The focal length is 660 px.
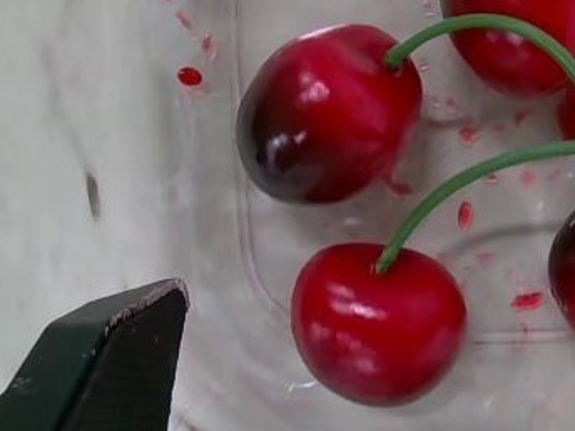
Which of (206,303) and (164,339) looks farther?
(206,303)

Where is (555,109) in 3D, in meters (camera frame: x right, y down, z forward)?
(0.049, -0.020, 0.117)

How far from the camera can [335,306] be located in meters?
0.11

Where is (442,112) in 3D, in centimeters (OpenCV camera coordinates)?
(2.9, -1.9, 12.1)

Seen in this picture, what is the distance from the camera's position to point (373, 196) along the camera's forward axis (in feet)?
0.42

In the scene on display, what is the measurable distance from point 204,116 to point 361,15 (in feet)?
0.12

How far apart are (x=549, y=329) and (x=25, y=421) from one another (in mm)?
97

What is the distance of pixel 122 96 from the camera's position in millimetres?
131

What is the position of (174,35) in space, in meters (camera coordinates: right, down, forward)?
(-0.021, -0.034, 0.127)

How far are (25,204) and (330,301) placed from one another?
68mm

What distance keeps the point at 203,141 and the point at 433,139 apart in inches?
1.75

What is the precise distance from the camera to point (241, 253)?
5.22 inches

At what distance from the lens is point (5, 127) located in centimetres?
13.7

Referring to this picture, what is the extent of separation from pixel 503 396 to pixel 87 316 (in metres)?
0.09

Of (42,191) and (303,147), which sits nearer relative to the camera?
(303,147)

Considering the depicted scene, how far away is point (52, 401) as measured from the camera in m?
0.07

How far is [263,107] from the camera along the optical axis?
0.11m

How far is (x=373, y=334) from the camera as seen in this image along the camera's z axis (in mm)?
108

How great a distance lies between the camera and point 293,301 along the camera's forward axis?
119 mm

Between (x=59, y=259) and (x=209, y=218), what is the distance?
0.03 metres

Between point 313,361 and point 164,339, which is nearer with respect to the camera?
point 164,339
